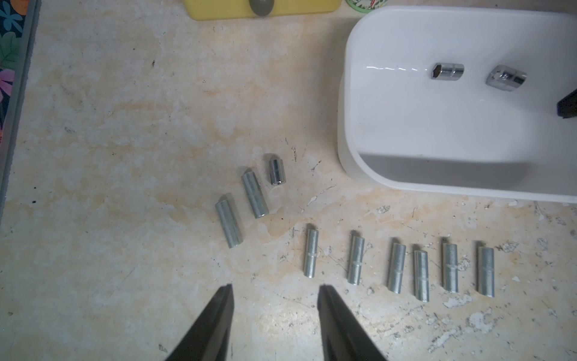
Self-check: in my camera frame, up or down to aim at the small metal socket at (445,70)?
up
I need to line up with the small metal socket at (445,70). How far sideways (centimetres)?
right: 19.8
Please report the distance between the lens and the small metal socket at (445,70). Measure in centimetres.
24.2
